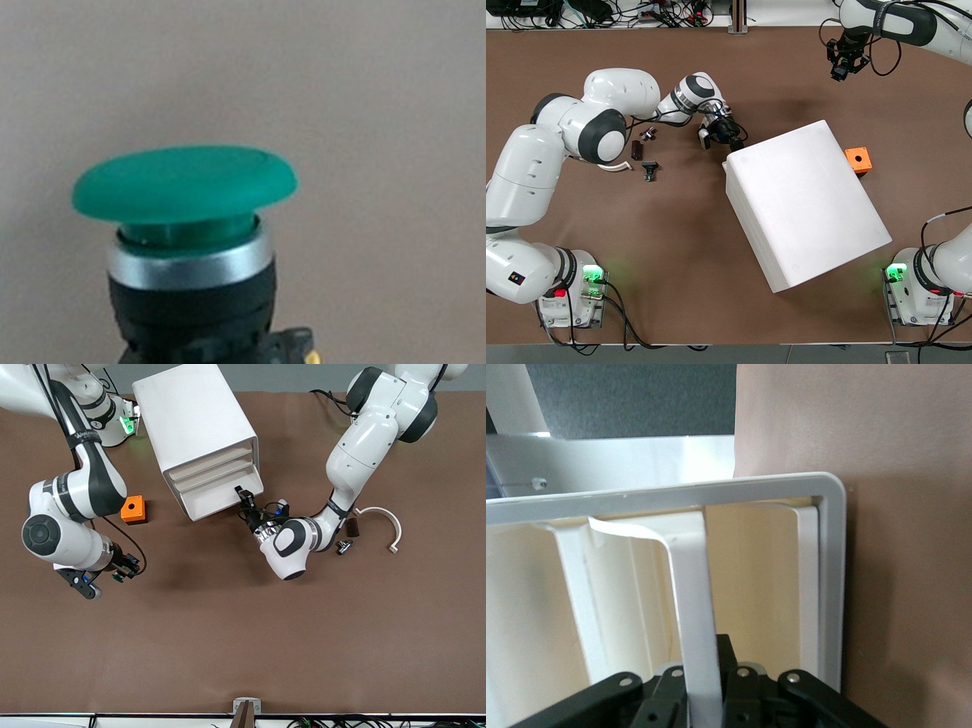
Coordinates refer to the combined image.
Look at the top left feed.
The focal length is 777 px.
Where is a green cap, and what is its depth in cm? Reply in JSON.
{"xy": [184, 187], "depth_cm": 13.1}
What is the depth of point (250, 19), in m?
0.316
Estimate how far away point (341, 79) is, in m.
0.325
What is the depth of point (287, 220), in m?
0.342
